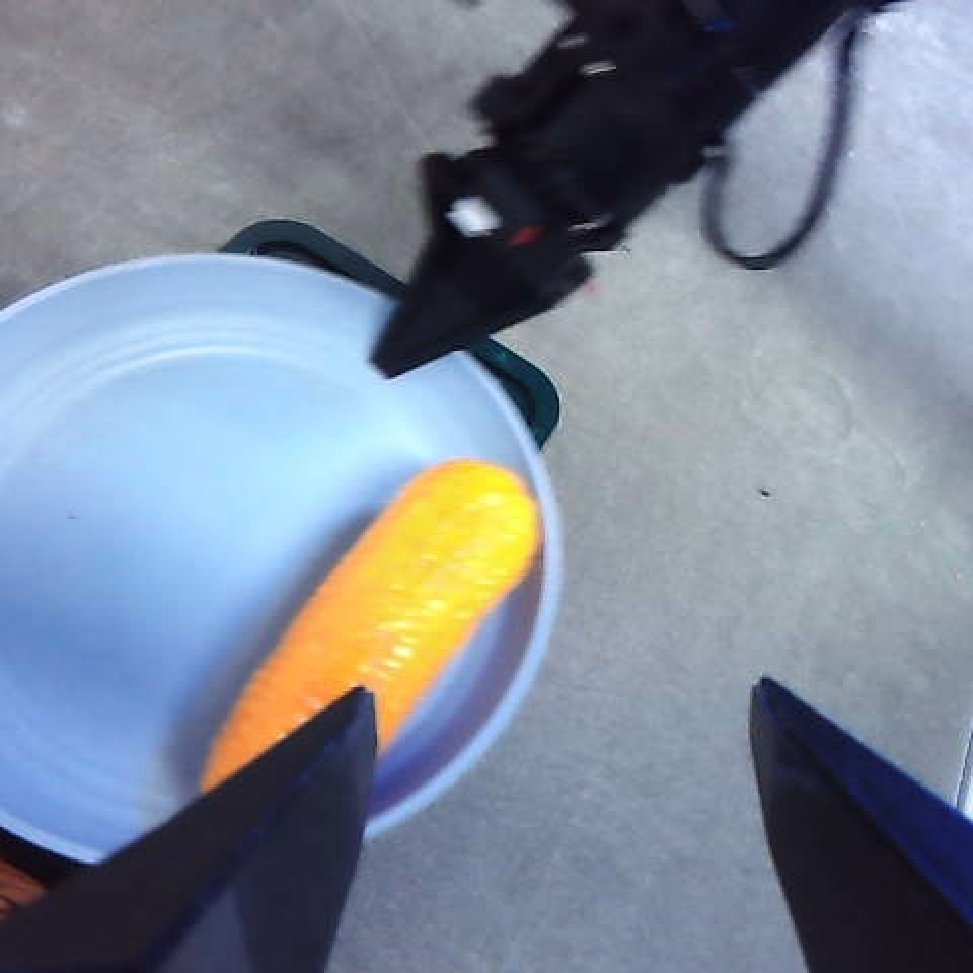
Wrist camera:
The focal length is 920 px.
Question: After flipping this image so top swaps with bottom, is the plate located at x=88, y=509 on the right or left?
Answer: Left.

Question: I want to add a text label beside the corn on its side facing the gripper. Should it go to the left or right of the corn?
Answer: Right.

